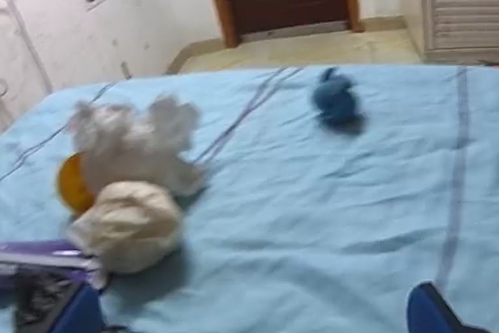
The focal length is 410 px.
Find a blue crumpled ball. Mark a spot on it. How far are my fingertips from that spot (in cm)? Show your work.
Where the fingertips would meet: at (256, 293), depth ≈ 12.9 cm
Blue crumpled ball: at (335, 99), depth ≈ 26.8 cm
Ahead = object depth - fingertip depth = 26.8 - 12.9 = 13.9 cm
Right of the fingertips ≈ 5.5 cm
Down from the fingertips ≈ -9.2 cm
Distance = √(ahead² + right² + down²) = √(13.9² + 5.5² + (-9.2)²) = 17.6 cm
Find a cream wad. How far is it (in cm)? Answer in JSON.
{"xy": [131, 224], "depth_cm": 19.7}
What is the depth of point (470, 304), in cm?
15.1
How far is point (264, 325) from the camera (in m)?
0.171
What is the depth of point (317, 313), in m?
0.169
